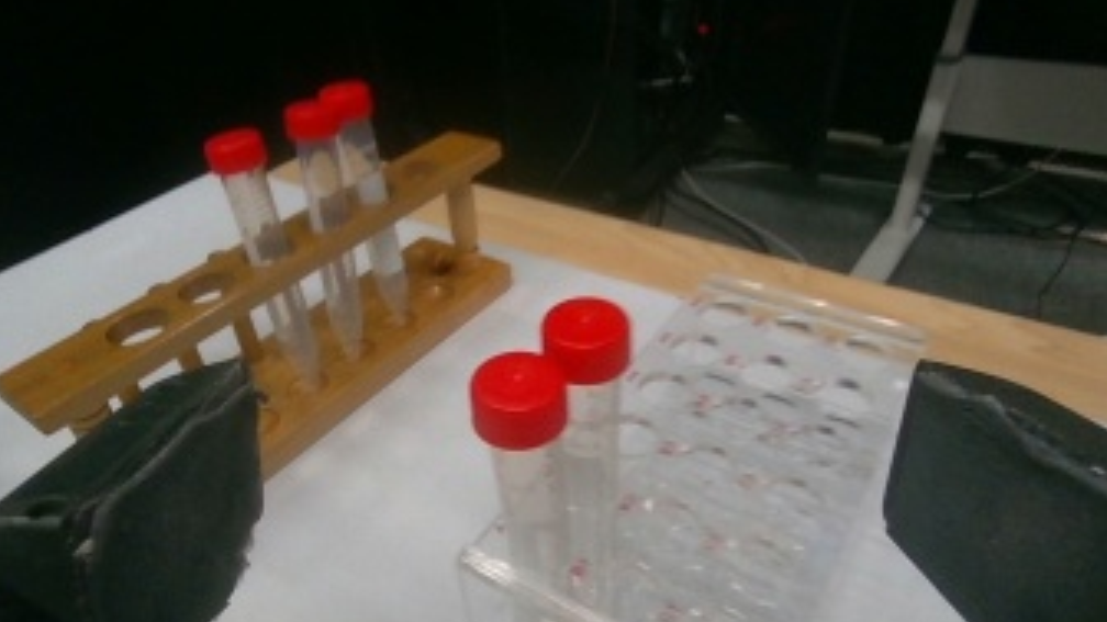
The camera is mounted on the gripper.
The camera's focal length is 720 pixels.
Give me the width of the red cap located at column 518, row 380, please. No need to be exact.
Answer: About 0.02 meters
